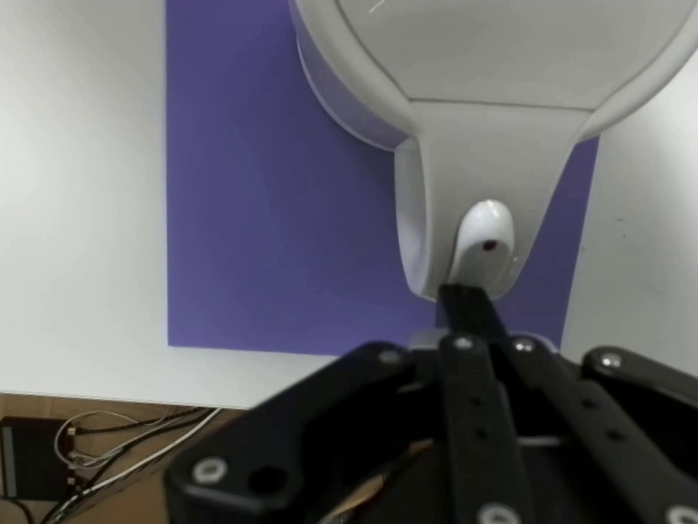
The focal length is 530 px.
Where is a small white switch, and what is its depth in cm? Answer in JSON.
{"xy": [486, 229], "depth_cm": 15.6}
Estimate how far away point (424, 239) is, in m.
0.168
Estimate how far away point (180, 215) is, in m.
0.322
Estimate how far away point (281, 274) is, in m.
0.334
